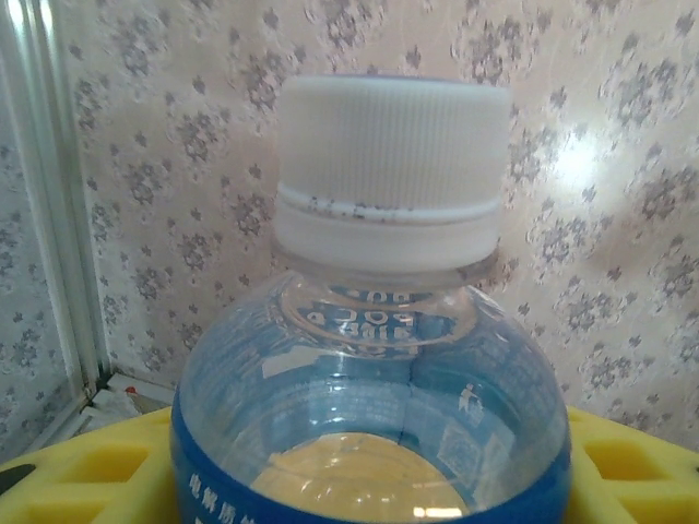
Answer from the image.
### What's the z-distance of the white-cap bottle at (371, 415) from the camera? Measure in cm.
It's 6.9 centimeters away.

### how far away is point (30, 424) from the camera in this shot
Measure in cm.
About 50.6 centimeters.

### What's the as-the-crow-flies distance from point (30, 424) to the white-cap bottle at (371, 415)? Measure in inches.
~24.0 inches

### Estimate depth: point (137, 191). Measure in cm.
43.9 centimeters from the camera.

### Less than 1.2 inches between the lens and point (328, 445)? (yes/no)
No.

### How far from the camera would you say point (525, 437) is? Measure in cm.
Somewhere near 6.8 centimeters.

